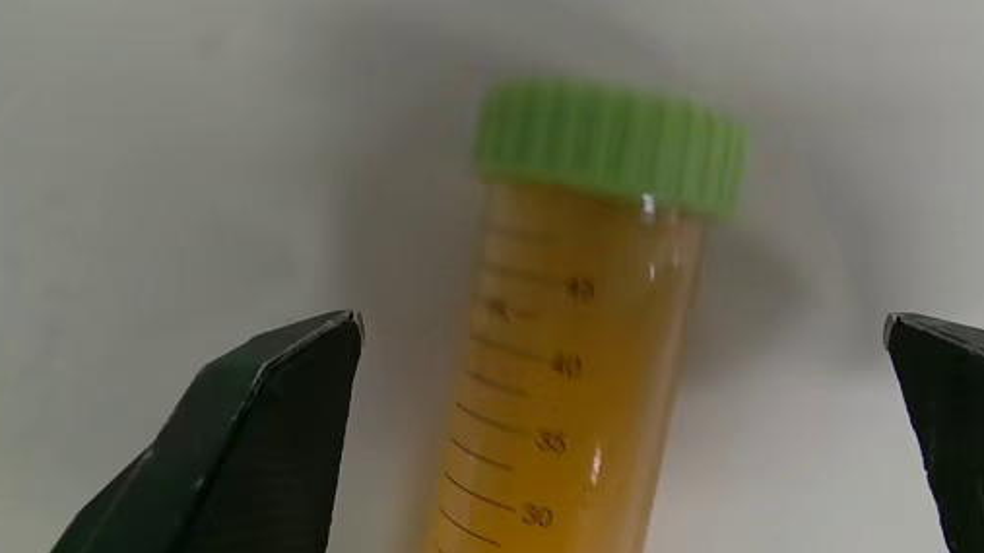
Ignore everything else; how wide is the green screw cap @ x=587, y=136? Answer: 0.013 m
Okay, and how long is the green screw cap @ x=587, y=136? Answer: 0.035 m
